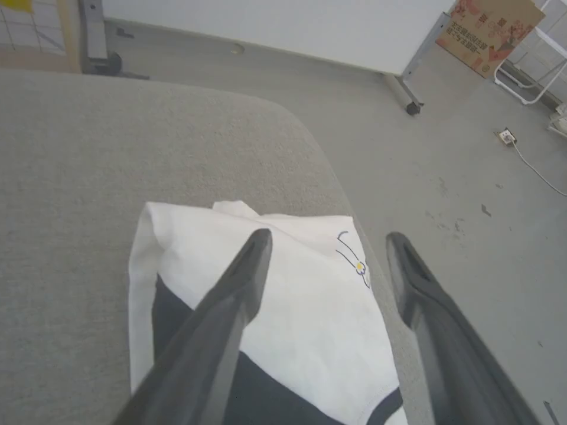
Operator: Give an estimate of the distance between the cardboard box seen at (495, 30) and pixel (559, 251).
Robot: 150.7 centimetres
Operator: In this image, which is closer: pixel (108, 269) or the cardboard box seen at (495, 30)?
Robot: Pixel (108, 269)
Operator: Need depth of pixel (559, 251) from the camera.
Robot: 114.0 centimetres
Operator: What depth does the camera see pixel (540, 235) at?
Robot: 115.3 centimetres
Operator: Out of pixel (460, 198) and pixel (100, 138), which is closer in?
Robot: Pixel (100, 138)
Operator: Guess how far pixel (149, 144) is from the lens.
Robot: 28.3 centimetres
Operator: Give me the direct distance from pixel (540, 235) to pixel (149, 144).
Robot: 153.9 centimetres
